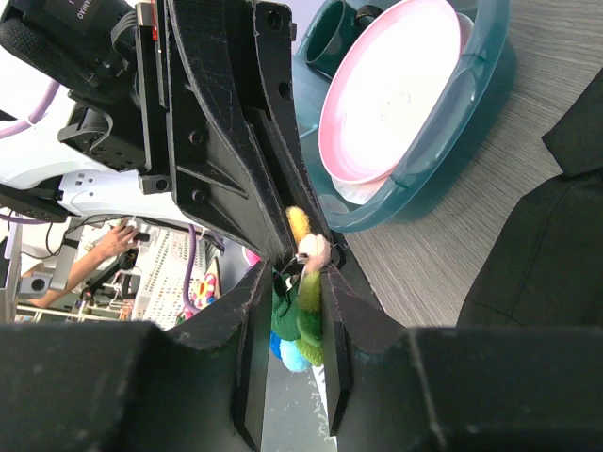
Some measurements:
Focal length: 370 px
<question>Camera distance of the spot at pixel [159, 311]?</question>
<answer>Looks like 89.9 centimetres.</answer>
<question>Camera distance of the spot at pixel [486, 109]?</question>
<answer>Looks like 32.9 centimetres.</answer>
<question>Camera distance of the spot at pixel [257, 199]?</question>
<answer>Looks like 15.2 centimetres.</answer>
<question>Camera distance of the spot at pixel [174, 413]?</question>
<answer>Looks like 4.4 centimetres.</answer>
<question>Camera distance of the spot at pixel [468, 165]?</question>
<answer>Looks like 33.3 centimetres.</answer>
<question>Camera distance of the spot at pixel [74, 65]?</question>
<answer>Looks like 21.3 centimetres.</answer>
